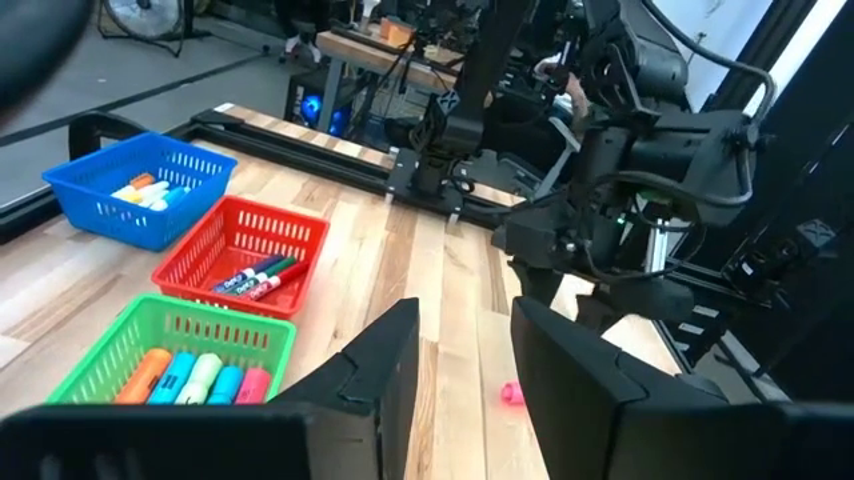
Input: If the red basket at x=247, y=231 were dragged vertically to the bottom of the photo, would the bottom-right quarter contain it?
Output: No.
Input: When listing objects in order starting from the image's left edge, does the pink marker at x=509, y=391 come after or before the gripper?
Output: After.
